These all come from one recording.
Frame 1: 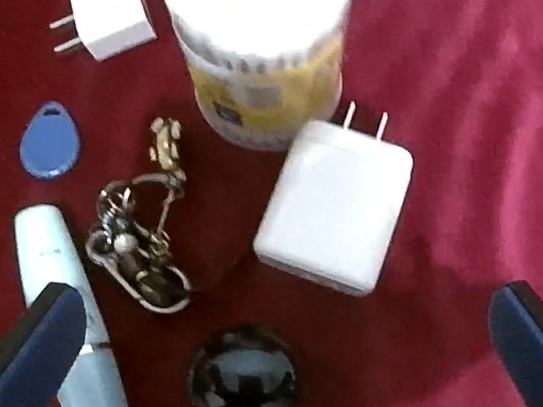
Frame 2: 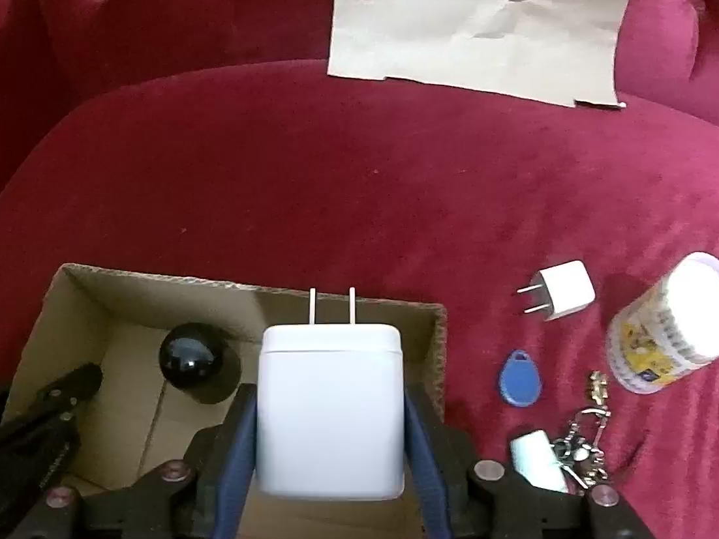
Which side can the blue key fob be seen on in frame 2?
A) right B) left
A) right
